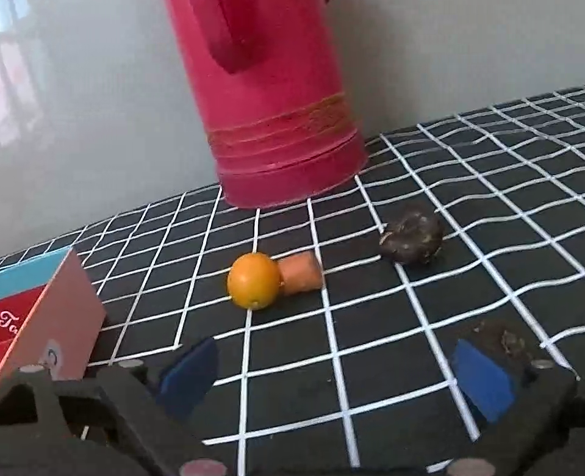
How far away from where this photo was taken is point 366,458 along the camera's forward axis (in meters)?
0.158

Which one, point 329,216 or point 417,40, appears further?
point 417,40

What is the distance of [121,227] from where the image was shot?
19.28 inches

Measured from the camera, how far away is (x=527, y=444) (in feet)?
0.202

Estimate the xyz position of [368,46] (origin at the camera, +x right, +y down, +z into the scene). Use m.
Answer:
(0.084, -0.222, 0.488)

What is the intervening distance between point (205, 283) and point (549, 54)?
505mm

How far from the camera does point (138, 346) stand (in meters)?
0.273

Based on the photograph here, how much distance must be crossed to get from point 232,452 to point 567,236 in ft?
0.724

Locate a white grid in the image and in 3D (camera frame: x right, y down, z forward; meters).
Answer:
(564, 210), at (0.179, -0.018, 0.262)

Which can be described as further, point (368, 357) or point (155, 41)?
point (155, 41)

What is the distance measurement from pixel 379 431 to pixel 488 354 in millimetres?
73

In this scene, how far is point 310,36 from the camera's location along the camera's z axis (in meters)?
0.366

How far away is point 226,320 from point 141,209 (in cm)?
29.9

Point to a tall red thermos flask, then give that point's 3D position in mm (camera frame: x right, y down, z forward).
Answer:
[253, 27], at (-35, -169, 339)

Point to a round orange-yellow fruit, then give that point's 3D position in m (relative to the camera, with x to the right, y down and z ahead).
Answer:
(254,281), at (-0.022, 0.024, 0.258)

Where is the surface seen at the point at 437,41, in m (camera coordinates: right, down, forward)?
(0.168, -0.234, 0.485)

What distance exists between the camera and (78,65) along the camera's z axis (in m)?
0.484

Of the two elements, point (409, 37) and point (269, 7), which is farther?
point (409, 37)

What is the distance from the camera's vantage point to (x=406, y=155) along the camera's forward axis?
424 mm

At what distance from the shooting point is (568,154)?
0.332 meters
